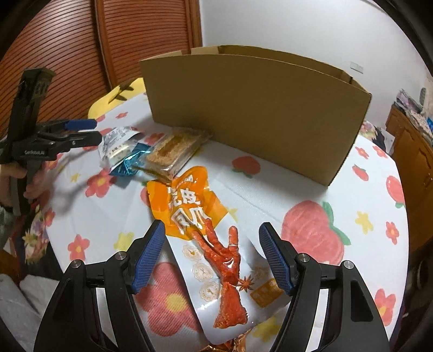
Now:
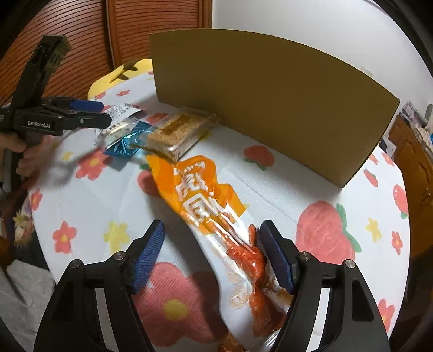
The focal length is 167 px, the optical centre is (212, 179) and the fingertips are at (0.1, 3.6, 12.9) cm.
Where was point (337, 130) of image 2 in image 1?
[314, 134]
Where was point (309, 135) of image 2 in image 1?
[289, 141]
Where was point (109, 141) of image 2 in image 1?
[113, 162]
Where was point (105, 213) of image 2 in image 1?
[114, 225]
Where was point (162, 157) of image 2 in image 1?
[159, 176]
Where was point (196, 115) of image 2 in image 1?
[188, 133]
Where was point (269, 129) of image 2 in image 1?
[253, 140]
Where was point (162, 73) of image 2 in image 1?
[155, 96]
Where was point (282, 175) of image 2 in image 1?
[268, 181]
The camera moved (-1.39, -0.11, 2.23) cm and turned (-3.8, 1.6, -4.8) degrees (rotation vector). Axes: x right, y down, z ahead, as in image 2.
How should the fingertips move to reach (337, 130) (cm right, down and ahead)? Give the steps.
In image 1: (314, 134)
Lens distortion: too large to triangulate
Estimated depth ≈ 11.5 cm
Right of the camera ≈ 11.4 cm
Down from the camera ≈ -4.4 cm
Offset = (right, down, depth) − fingertips = (11.4, -4.4, 11.5) − (0.1, 3.6, 12.9) = (11.3, -8.0, -1.4) cm
Would the fingertips close on that exact spot? no
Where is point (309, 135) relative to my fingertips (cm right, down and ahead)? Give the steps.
In image 1: (289, 141)
Lens distortion: too large to triangulate
Estimated depth ≈ 14.0 cm
Right of the camera ≈ 9.6 cm
Down from the camera ≈ -4.4 cm
Offset = (right, down, depth) − fingertips = (9.6, -4.4, 14.0) − (0.1, 3.6, 12.9) = (9.5, -8.0, 1.1) cm
Would the fingertips close on that exact spot? no
